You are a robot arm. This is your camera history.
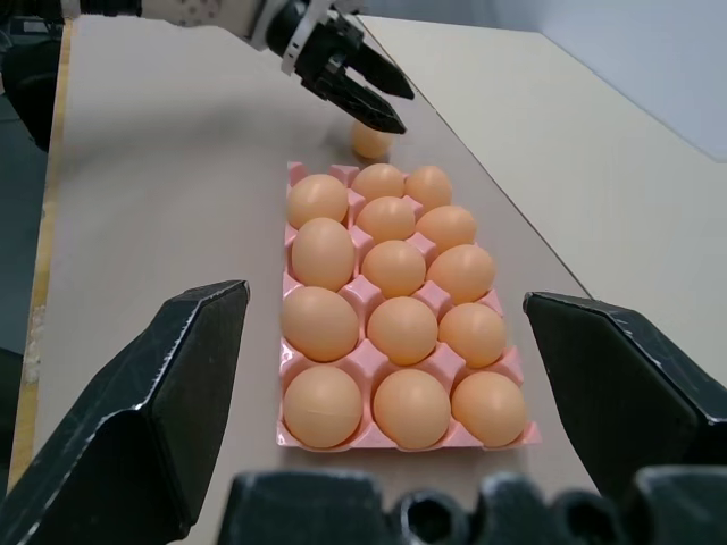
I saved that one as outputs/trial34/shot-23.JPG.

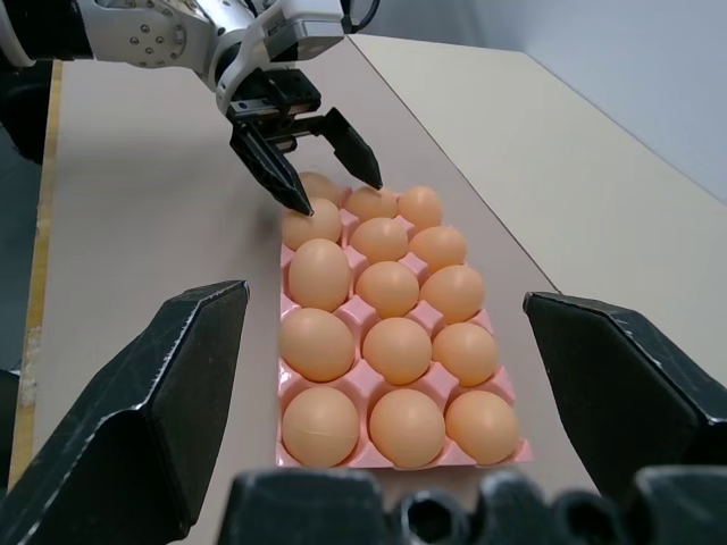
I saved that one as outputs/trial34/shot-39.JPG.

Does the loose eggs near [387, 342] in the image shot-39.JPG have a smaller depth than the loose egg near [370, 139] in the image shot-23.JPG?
yes
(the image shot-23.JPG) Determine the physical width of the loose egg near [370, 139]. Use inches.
about 1.4 in
